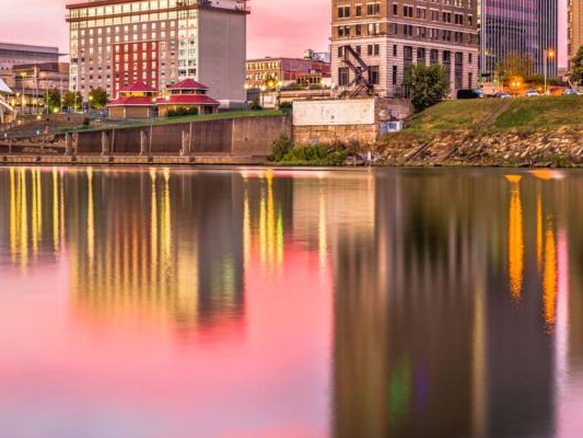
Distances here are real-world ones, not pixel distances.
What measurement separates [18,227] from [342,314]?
2390 centimetres

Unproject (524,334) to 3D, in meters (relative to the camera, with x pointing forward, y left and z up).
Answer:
(17.97, -3.95, -1.95)

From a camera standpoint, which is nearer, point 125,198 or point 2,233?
point 2,233

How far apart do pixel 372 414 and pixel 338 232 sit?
81.2 ft

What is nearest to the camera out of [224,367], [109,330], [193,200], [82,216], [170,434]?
[170,434]

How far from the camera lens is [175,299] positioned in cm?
2217

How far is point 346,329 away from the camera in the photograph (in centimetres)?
1871

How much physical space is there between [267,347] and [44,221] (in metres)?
28.2

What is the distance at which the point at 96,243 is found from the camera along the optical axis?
3419cm

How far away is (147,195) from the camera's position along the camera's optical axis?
64.3 meters

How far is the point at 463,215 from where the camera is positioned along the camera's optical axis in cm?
4473

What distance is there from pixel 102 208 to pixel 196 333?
34.3m

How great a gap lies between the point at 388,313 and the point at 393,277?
5186mm

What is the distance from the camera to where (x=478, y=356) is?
1625cm

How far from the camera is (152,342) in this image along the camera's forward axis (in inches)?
696

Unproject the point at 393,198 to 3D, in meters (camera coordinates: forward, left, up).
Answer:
(58.34, -5.61, 1.12)

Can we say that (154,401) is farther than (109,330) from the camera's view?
No

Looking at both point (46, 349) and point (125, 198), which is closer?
point (46, 349)

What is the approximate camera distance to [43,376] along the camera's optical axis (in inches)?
607

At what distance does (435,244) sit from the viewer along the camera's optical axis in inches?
1289

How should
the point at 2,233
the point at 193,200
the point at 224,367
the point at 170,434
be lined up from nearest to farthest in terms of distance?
the point at 170,434, the point at 224,367, the point at 2,233, the point at 193,200

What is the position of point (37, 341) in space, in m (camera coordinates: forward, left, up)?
(18.02, 4.22, -2.02)

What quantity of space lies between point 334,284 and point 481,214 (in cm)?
2185
